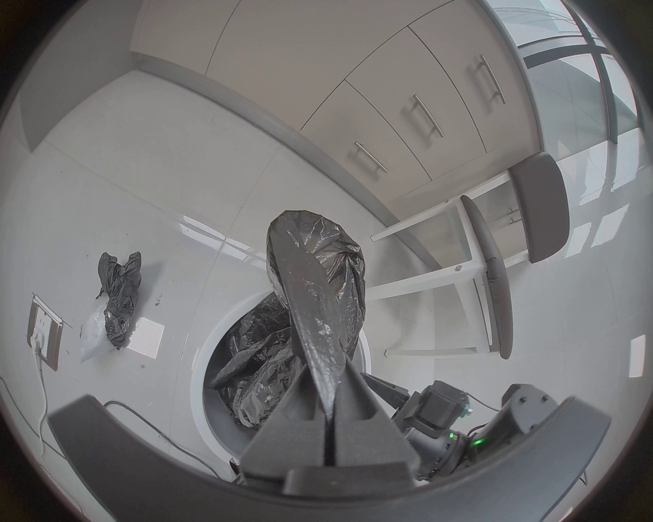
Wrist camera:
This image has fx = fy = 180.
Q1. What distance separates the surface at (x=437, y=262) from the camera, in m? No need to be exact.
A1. 1.03 metres.

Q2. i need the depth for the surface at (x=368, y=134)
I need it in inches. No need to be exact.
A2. Estimated at 18 inches.

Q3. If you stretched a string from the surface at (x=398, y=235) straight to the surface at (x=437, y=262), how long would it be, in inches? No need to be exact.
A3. Estimated: 15 inches.

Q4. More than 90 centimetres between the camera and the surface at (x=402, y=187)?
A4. no

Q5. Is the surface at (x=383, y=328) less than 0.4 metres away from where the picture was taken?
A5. no

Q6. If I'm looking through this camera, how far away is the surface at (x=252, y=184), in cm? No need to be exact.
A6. 47 centimetres.

